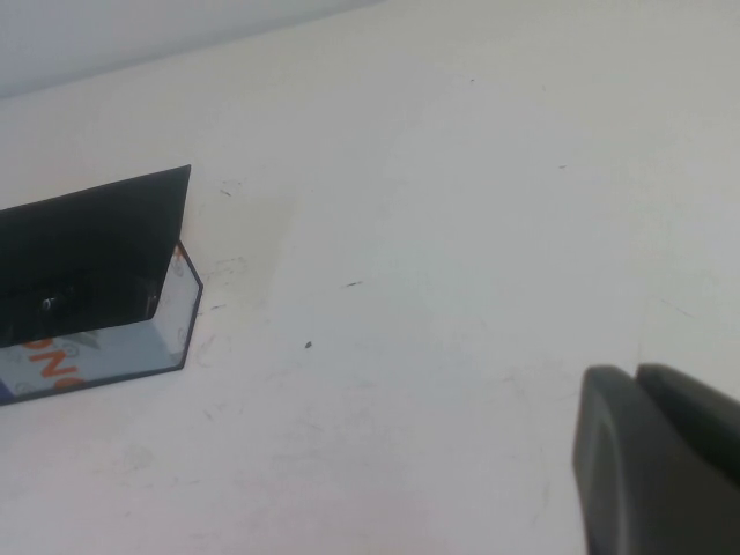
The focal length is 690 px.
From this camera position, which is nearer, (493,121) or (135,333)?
(135,333)

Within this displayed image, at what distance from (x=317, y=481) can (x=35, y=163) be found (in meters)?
0.416

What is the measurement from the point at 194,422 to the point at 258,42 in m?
0.451

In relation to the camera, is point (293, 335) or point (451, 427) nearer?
point (451, 427)

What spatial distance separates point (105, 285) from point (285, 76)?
0.299 m

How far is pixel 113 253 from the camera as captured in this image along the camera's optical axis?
37.4cm

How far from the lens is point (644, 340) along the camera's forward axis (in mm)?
300

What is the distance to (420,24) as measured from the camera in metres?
0.613

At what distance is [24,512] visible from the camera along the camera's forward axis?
30.4 cm

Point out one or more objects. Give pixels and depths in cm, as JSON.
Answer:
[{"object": "case", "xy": [98, 279], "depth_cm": 36.2}]

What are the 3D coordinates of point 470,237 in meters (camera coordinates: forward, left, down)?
(0.381, -0.060, -0.026)

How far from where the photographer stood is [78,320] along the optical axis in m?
0.341

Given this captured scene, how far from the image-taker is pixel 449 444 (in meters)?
0.281

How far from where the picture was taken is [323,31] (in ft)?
2.128

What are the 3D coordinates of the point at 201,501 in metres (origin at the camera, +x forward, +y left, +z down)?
(0.289, 0.065, 0.089)

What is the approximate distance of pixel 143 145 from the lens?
0.554 metres

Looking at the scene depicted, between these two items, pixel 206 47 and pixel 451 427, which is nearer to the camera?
pixel 451 427

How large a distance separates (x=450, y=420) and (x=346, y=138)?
0.264m
